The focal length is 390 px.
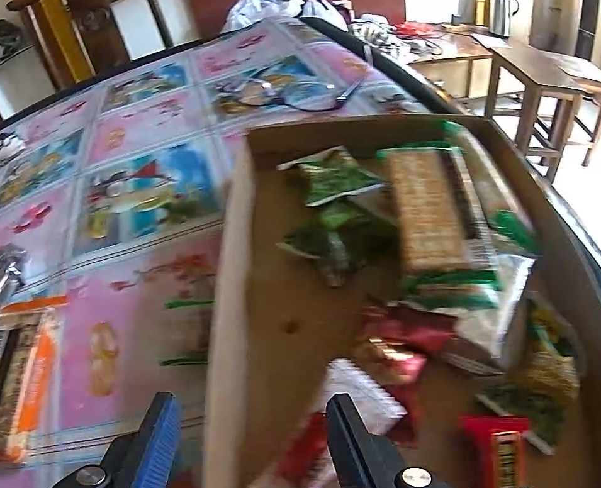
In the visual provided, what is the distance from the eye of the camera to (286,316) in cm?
22.0

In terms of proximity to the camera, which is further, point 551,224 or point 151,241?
point 151,241

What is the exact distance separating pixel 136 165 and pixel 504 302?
1.116 feet

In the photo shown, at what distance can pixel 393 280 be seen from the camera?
0.744 feet

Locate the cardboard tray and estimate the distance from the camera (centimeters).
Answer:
(221, 344), 17.7 centimeters

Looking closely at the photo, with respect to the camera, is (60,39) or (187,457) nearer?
(187,457)

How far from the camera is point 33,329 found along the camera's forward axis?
0.681ft

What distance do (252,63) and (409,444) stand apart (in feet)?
1.617

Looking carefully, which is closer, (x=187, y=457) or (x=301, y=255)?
(x=187, y=457)

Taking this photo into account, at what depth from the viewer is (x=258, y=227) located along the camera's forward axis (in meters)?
0.270

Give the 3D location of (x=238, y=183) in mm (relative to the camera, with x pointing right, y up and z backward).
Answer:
(-41, 41, -258)

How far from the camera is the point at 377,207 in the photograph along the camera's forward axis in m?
0.243

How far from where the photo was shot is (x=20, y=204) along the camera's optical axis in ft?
1.136

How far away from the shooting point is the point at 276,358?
0.203 metres

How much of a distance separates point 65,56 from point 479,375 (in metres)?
1.661

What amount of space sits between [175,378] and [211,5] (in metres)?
1.657

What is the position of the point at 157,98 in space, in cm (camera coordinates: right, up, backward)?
(-18.4, 20.2, -47.0)

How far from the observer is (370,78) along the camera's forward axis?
41.3 centimetres
